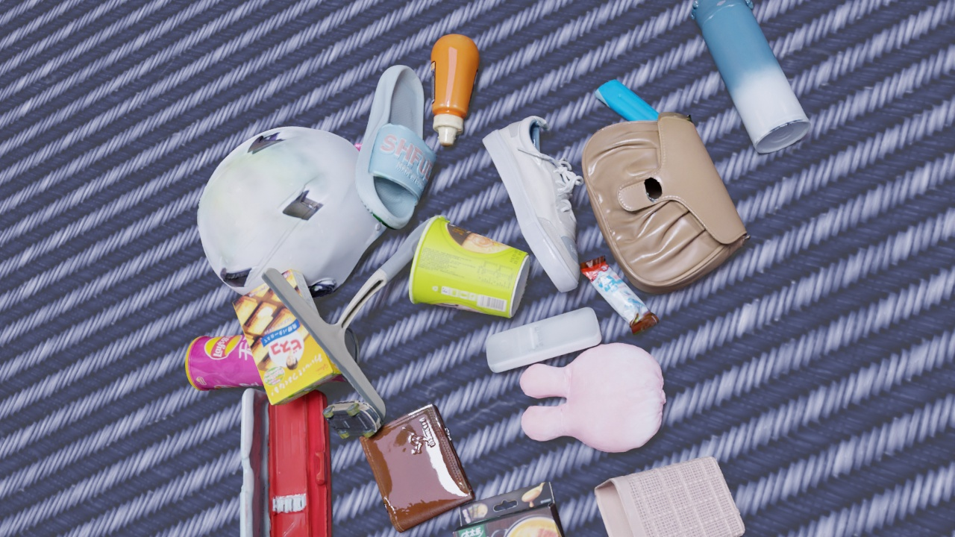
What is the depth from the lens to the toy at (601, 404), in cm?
76.1
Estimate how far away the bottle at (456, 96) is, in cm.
92.7
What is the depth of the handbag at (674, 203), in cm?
78.3
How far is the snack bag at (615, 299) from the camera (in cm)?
79.6
